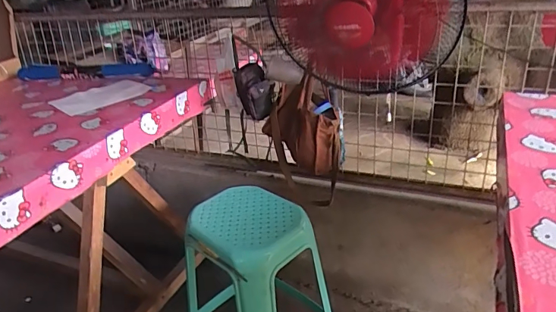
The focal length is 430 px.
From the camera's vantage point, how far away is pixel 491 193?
132.9 centimetres

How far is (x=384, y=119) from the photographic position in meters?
1.353

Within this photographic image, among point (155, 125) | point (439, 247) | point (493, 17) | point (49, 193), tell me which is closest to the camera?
point (49, 193)

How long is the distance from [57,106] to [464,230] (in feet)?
4.625

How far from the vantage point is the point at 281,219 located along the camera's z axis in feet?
3.837

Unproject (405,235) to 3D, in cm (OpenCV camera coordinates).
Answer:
(44.1, 27.7, 148.8)

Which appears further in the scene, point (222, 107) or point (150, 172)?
point (150, 172)

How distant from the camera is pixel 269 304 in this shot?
3.580 feet

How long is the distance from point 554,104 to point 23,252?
1.904 metres

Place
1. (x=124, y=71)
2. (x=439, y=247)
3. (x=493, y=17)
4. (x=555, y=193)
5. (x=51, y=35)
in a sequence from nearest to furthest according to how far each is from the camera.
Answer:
1. (x=555, y=193)
2. (x=493, y=17)
3. (x=439, y=247)
4. (x=124, y=71)
5. (x=51, y=35)

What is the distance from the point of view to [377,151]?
1.428 metres

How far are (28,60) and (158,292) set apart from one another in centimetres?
131.9

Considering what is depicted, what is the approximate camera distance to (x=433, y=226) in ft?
4.718

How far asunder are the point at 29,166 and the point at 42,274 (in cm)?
106.1

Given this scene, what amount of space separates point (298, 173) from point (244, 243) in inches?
21.21

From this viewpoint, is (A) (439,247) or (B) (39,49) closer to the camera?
(A) (439,247)

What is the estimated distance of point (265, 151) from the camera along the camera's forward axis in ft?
5.343

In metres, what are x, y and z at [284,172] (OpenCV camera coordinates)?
(0.026, 0.062, 1.622)

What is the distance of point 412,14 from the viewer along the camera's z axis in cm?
119.5

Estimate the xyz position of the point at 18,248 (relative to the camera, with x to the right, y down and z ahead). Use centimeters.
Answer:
(-105.5, 37.5, 170.8)

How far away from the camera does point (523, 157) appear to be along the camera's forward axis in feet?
2.765

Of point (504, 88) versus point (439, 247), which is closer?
point (504, 88)

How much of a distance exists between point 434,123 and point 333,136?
0.321 metres
